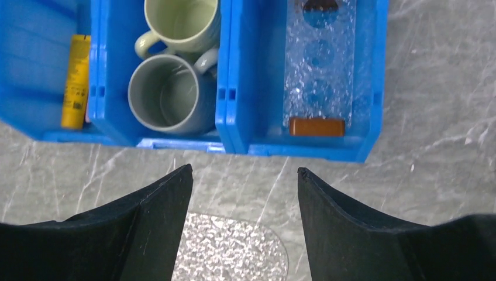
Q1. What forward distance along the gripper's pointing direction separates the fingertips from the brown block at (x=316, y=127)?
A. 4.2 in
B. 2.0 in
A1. A. 4.2 in

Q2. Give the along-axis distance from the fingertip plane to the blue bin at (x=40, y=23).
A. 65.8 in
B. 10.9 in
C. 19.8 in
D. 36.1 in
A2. B. 10.9 in

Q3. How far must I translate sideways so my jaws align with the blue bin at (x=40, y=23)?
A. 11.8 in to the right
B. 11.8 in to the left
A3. B. 11.8 in to the left

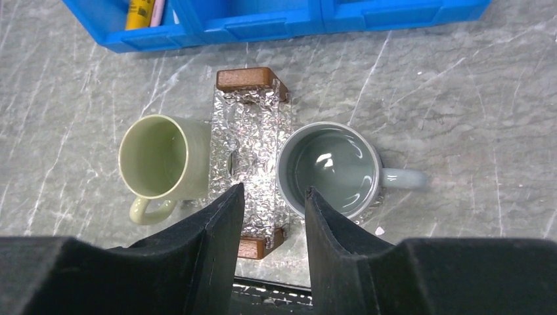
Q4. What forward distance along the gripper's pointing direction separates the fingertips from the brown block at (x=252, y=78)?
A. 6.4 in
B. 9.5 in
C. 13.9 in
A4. A. 6.4 in

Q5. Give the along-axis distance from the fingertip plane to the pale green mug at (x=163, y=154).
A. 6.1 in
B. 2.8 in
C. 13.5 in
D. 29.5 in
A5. A. 6.1 in

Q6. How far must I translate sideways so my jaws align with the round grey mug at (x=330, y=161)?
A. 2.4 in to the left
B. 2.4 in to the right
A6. B. 2.4 in to the right

